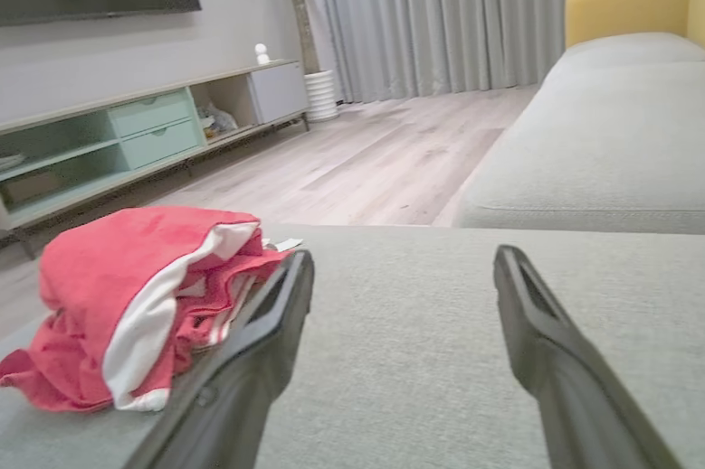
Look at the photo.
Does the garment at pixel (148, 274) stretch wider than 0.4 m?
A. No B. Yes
A

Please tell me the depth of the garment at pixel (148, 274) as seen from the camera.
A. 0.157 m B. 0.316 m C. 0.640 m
B

